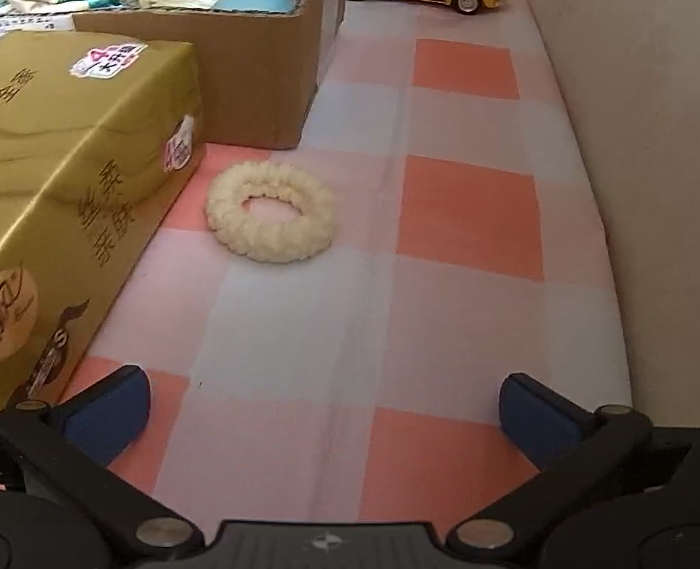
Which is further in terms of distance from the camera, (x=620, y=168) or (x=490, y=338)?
(x=620, y=168)

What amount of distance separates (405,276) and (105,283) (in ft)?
0.32

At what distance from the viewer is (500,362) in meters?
0.17

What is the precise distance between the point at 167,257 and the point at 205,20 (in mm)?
86

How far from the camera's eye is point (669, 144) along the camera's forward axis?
0.538ft

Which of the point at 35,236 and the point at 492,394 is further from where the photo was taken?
the point at 492,394

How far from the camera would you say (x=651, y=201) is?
6.92 inches

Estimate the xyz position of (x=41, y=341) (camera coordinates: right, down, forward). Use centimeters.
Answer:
(-8.2, 1.6, 12.8)

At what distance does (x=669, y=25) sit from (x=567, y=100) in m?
0.11

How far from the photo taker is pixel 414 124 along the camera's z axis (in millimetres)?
238

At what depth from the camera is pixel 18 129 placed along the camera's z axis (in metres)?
0.13

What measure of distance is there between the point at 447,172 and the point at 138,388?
0.15 metres

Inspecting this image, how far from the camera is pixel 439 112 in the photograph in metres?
0.24

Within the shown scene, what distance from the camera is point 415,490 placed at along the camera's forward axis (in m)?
0.14

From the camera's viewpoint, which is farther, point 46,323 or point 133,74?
point 133,74

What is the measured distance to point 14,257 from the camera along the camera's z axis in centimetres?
11.2

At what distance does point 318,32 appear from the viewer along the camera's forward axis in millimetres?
214

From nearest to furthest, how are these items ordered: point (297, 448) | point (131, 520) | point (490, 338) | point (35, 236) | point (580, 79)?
point (131, 520) < point (35, 236) < point (297, 448) < point (490, 338) < point (580, 79)

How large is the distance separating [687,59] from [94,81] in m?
0.20

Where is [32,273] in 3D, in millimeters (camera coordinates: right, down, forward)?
(-79, -2, 120)

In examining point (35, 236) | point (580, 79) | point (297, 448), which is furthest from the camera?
point (580, 79)

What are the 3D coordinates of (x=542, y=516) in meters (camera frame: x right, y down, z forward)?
(0.025, 0.030, 0.062)

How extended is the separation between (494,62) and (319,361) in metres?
0.21
